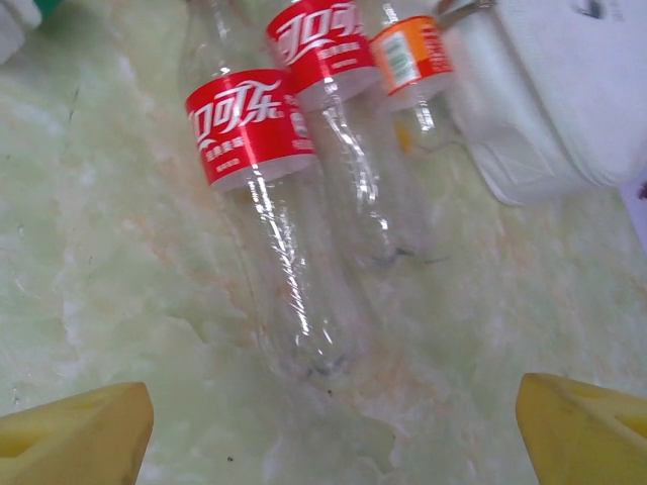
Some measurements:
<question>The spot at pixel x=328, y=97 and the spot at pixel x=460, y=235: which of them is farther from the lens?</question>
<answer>spot at pixel x=460, y=235</answer>
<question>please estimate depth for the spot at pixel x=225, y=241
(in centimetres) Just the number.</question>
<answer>23.8</answer>
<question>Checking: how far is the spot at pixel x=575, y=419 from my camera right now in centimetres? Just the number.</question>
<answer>7.2</answer>
